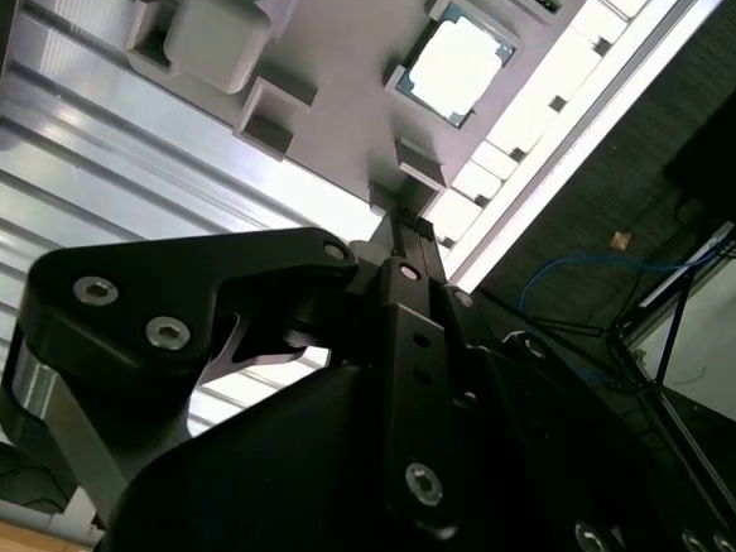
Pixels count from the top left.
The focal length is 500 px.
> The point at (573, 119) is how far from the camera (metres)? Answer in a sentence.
Looking through the camera, the point at (573, 119) is about 0.325 metres away.
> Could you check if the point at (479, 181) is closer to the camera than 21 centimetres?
Nope.
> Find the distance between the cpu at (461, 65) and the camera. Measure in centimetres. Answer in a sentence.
Along the camera's viewing axis, the cpu at (461, 65) is 28.7 centimetres out.
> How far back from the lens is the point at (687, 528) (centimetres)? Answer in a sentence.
The point at (687, 528) has a depth from the camera of 8.1 centimetres.
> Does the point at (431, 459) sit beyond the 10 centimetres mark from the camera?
Nope.
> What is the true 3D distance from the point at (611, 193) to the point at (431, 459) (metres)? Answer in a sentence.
The straight-line distance between the point at (611, 193) and the point at (431, 459) is 1.300 metres.
